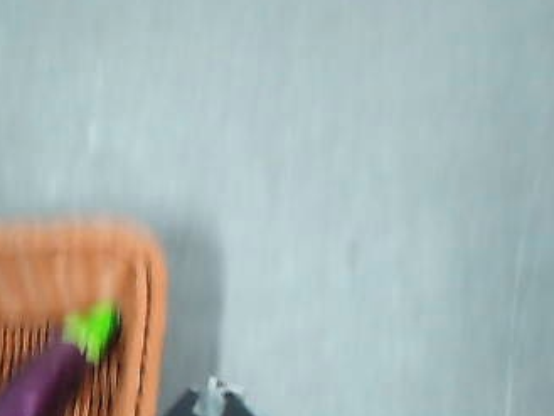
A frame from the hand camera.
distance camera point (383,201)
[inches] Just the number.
18.3
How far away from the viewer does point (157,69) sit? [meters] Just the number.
0.527
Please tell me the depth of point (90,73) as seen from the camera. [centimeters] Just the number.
52.8
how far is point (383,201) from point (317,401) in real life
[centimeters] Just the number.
13.1
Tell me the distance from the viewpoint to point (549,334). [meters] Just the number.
0.414
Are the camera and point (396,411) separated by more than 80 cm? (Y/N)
N.
